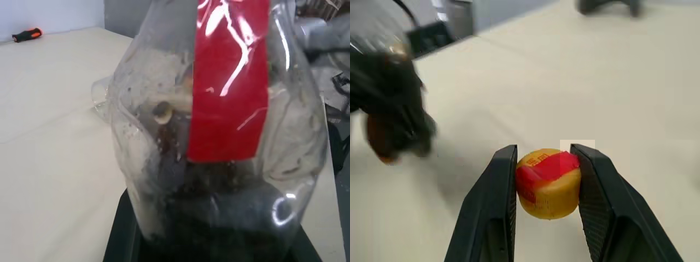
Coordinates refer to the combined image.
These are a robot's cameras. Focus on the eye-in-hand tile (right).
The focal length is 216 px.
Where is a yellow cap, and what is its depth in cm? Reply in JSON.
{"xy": [548, 183], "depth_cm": 7.6}
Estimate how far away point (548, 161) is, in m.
0.084
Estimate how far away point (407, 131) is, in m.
0.177
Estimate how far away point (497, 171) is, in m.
0.072
